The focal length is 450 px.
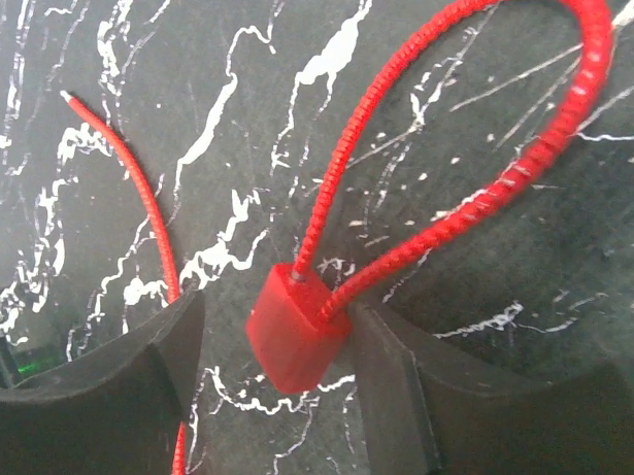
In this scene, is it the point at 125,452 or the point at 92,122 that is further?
the point at 92,122

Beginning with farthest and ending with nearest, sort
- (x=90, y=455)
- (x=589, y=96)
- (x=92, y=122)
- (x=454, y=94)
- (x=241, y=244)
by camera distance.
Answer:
(x=92, y=122), (x=241, y=244), (x=454, y=94), (x=589, y=96), (x=90, y=455)

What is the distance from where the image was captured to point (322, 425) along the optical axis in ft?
0.561

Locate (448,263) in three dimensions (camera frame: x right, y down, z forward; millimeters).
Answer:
(40, 8, 138)

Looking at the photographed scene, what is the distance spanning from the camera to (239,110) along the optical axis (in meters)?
0.181

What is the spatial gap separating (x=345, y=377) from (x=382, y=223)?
0.058m

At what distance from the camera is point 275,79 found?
169mm

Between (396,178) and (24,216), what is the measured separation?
0.964 ft

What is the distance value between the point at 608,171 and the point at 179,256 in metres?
0.170

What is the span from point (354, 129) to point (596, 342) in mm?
89

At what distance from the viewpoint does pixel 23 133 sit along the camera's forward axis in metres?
0.301

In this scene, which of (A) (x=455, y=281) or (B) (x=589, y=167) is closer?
(B) (x=589, y=167)

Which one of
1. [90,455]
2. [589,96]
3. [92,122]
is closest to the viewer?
[90,455]

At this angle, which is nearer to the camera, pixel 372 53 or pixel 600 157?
pixel 600 157

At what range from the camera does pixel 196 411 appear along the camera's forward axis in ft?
0.706

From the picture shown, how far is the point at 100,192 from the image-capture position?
0.248 metres

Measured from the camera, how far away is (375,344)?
10.9cm

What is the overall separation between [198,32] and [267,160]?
0.225 feet

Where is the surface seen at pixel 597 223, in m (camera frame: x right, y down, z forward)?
(0.070, -0.004, 0.116)

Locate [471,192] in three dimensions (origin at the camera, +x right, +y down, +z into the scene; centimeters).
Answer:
(4.4, -1.3, 13.2)

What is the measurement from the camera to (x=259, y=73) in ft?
0.568

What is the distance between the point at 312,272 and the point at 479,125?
71 mm

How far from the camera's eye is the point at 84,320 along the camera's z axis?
0.899 feet
